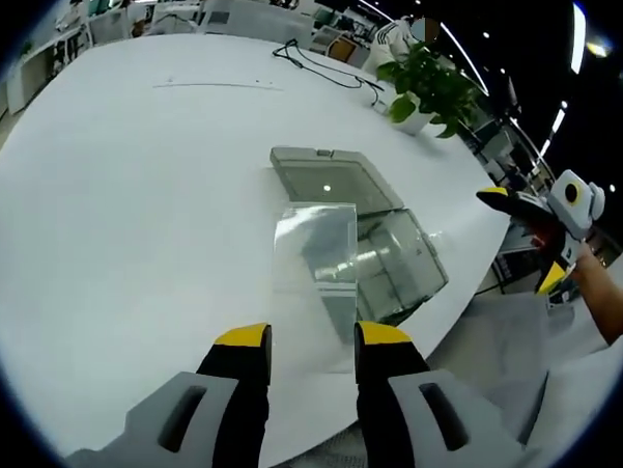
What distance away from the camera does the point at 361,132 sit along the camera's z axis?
1.478 feet

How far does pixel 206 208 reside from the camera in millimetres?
206

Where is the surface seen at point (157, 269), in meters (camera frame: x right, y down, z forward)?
(-0.135, 0.032, 0.155)

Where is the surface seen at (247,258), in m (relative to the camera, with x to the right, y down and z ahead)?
(-0.061, 0.024, 0.200)

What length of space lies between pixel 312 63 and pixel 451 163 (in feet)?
2.237

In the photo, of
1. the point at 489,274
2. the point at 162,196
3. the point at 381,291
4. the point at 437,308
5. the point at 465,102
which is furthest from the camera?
the point at 489,274

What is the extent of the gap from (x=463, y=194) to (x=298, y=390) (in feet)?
2.407

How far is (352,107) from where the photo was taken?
52.6cm

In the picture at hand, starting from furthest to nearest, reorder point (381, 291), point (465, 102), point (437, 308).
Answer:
point (465, 102) → point (437, 308) → point (381, 291)

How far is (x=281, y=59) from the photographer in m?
0.566

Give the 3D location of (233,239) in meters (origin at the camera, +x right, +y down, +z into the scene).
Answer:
(-0.075, 0.005, 0.203)

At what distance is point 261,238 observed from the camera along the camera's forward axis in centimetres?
21.7

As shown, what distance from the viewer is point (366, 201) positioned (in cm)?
27.8

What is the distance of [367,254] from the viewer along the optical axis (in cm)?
26.4

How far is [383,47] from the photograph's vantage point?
0.972 meters

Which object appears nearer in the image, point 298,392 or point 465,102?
point 298,392

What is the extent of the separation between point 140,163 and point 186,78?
0.272 metres

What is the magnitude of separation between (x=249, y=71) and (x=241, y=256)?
488 mm

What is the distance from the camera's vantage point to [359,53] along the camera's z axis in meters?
3.159

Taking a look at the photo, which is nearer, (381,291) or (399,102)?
(381,291)

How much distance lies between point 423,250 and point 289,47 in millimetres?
1014

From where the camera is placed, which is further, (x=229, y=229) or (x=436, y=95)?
(x=436, y=95)

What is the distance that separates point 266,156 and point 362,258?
7.24 inches
